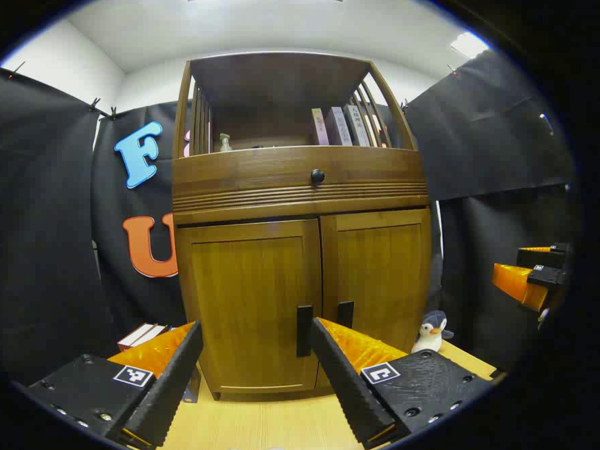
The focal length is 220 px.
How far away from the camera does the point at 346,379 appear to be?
3.02 inches

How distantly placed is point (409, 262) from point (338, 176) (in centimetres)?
25.3

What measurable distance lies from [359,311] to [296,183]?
0.313m

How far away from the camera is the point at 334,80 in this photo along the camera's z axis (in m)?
0.587

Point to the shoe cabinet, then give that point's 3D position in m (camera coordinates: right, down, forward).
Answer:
[301,253], at (0.003, 0.057, 0.387)

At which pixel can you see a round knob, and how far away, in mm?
[317, 177], 387 mm

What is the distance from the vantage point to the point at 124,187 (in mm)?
701

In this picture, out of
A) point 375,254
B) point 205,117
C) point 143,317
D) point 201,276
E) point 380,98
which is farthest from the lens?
point 380,98

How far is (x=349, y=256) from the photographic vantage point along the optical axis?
400 mm

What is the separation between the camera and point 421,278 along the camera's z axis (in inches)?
16.65

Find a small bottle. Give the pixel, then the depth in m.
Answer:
(224, 142), 0.663 m

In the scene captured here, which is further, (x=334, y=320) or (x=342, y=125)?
(x=342, y=125)

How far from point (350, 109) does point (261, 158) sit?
1.573 feet

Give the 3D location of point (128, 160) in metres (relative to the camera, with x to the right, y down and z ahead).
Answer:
(-0.755, -0.346, 0.706)

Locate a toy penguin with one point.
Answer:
(431, 332)

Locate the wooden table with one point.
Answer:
(262, 428)

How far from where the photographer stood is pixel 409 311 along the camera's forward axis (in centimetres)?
41.9

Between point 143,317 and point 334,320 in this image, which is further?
point 143,317

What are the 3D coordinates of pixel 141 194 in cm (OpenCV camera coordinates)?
(-65.7, -15.5, 72.3)

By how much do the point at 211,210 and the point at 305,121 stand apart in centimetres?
63.2

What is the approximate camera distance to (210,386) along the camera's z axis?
0.354m

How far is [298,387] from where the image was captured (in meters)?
0.390
